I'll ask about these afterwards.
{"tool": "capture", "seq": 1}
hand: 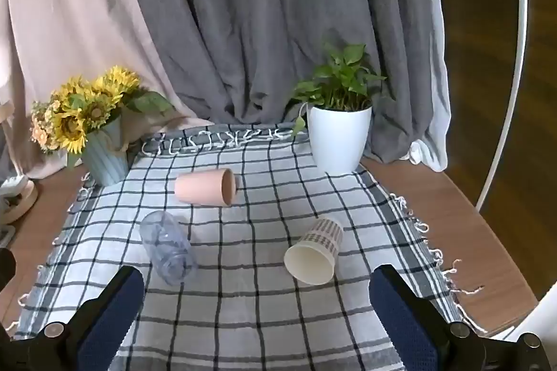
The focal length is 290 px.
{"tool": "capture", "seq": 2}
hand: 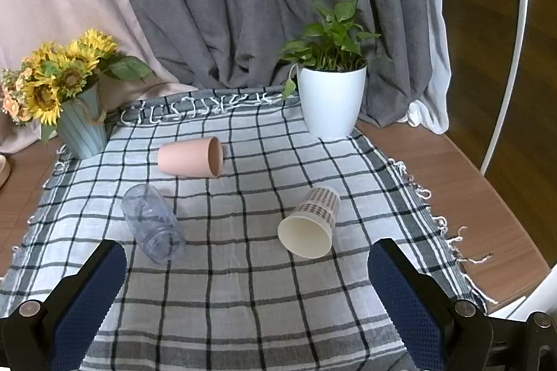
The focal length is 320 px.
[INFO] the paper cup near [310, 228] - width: 7 cm.
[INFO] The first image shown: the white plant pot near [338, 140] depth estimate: 57 cm.
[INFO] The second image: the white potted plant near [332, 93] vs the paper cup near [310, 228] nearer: The paper cup.
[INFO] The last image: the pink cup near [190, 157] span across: 7 cm.
